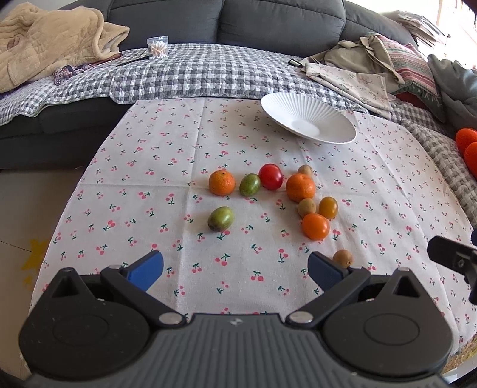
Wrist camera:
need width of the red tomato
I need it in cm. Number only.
3.3
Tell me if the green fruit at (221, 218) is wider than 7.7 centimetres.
No.
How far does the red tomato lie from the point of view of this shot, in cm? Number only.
31.8
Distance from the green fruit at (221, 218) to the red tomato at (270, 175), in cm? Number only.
10.4
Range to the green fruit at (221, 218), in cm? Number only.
26.5
